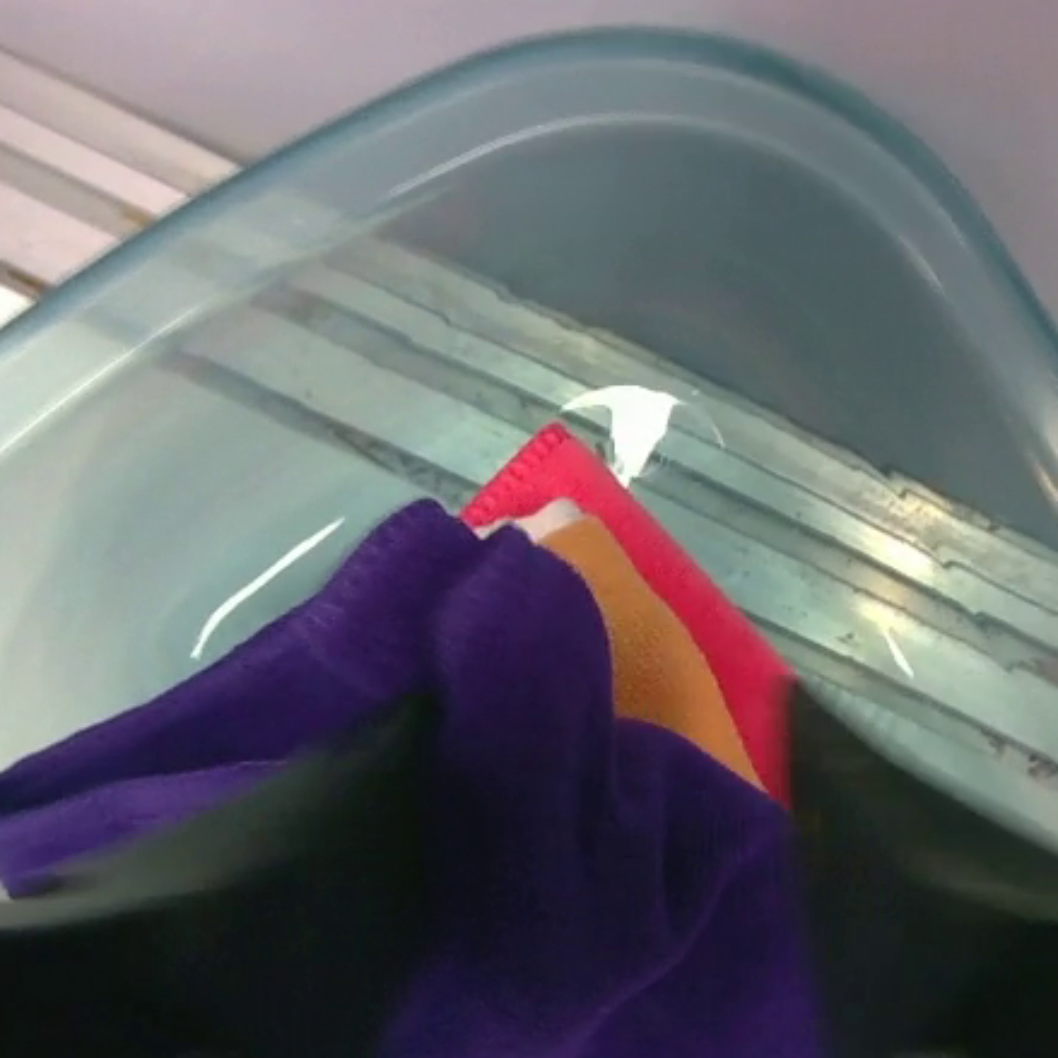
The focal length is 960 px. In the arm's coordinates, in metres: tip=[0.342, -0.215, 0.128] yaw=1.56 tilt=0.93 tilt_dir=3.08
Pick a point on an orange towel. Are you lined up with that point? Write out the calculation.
Orange towel: at (663, 680)
Spot straight below the gripper: (605, 708)
Error right in the image ~ 0.011 m
Error up in the image ~ 0.004 m
Image right, in the arm's axes = (cos(yaw), sin(yaw)) = (cos(1.56), sin(1.56)) = (0.011, 1.000)
Image up, in the arm's axes = (-sin(yaw), cos(yaw)) = (-1.000, 0.011)
Move = error right * image right + error up * image up = 0.011 * (0.011, 1.000) + 0.004 * (-1.000, 0.011) = (-0.004, 0.011) m
New position = tip + move = (0.342, -0.215) + (-0.004, 0.011) = (0.338, -0.204) m
Distance to move = sqrt((-0.004)**2 + 0.011**2) = 0.012 m
Lined up (within 0.02 m)? 0.012 < 0.02, so yes
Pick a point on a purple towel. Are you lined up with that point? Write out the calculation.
Purple towel: at (610, 1001)
Spot straight below the gripper: (605, 708)
Error right in the image ~ 0.000 m
Error up in the image ~ -0.043 m
Image right, in the arm's axes = (cos(yaw), sin(yaw)) = (cos(1.56), sin(1.56)) = (0.011, 1.000)
Image up, in the arm's axes = (-sin(yaw), cos(yaw)) = (-1.000, 0.011)
Move = error right * image right + error up * image up = 0.000 * (0.011, 1.000) + (-0.043) * (-1.000, 0.011) = (0.043, 0.000) m
New position = tip + move = (0.342, -0.215) + (0.043, 0.000) = (0.385, -0.215) m
Distance to move = sqrt(0.043**2 + 0.000**2) = 0.043 m
Lined up (within 0.02 m)? 0.043 >= 0.02, so no
